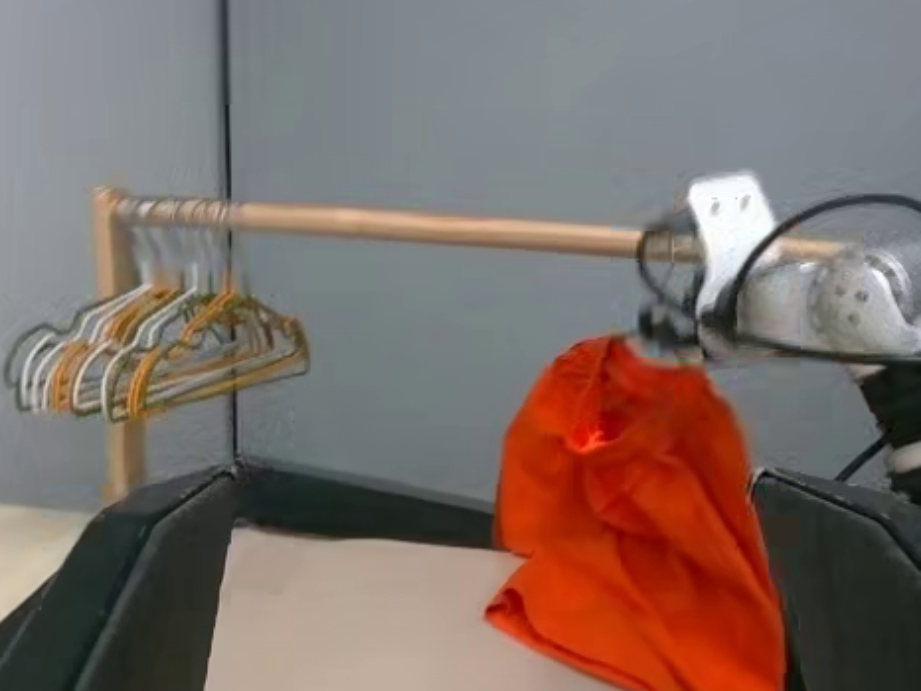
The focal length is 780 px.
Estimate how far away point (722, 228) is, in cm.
46.5
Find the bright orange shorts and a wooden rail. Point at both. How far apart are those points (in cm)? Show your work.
Bright orange shorts: pixel (639, 534), depth: about 60.8 cm
Wooden rail: pixel (421, 228), depth: about 66.1 cm
Gap across the image: about 30.7 cm
Depth gap = 66.1 - 60.8 = 5.3 cm
Total distance = sqrt(gap across the image^2 + depth gap^2) = sqrt(30.7^2 + 5.3^2) = 31.2 cm
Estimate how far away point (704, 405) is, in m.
0.564
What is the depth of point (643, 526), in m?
0.598
